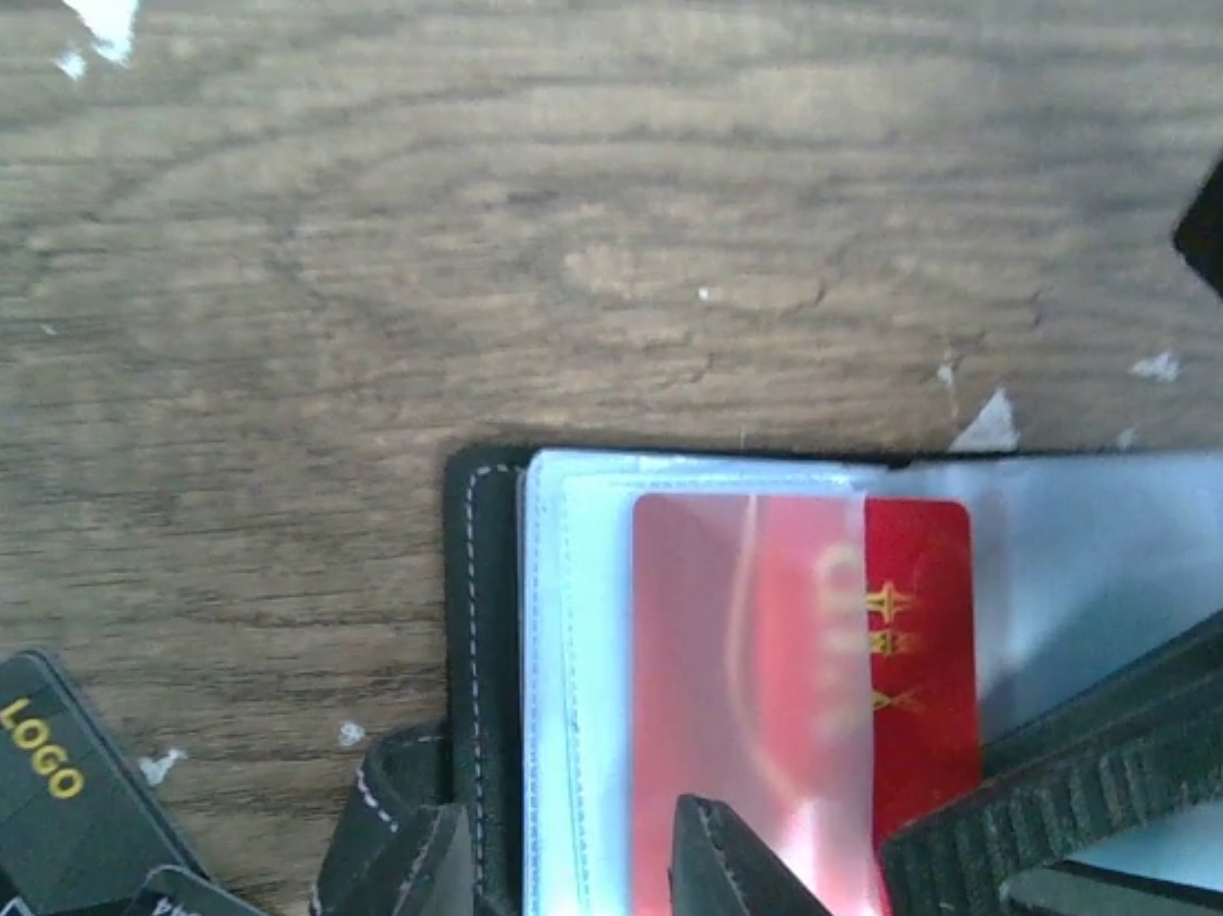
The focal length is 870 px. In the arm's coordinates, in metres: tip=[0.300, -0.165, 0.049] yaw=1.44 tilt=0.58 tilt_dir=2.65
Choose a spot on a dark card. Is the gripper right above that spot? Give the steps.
Dark card: at (7, 835)
Where the gripper would land: (527, 803)
Gap right in the image ≈ -0.071 m
Gap up in the image ≈ -0.002 m
Image right, in the arm's axes = (cos(yaw), sin(yaw)) = (cos(1.44), sin(1.44)) = (0.130, 0.991)
Image up, in the arm's axes = (-sin(yaw), cos(yaw)) = (-0.991, 0.130)
Move = gap right × image right + gap up × image up = -0.071 × (0.130, 0.991) + (-0.002) × (-0.991, 0.130) = (-0.007, -0.071) m
New position = tip + move = (0.300, -0.165) + (-0.007, -0.071) = (0.293, -0.236) m
Length of the move = √((-0.007)² + (-0.071)²) = 0.071 m
Lined up (within 0.02 m)? 0.071 ≥ 0.02, so no
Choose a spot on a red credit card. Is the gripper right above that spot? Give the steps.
Red credit card: at (768, 629)
Where the gripper would land: (527, 803)
Gap right in the image ≈ 0.036 m
Gap up in the image ≈ 0.025 m
Image right, in the arm's axes = (cos(yaw), sin(yaw)) = (cos(1.44), sin(1.44)) = (0.130, 0.991)
Image up, in the arm's axes = (-sin(yaw), cos(yaw)) = (-0.991, 0.130)
Move = gap right × image right + gap up × image up = 0.036 × (0.130, 0.991) + 0.025 × (-0.991, 0.130) = (-0.020, 0.039) m
New position = tip + move = (0.300, -0.165) + (-0.020, 0.039) = (0.280, -0.126) m
Length of the move = √((-0.020)² + 0.039²) = 0.044 m
Lined up (within 0.02 m)? 0.044 ≥ 0.02, so no
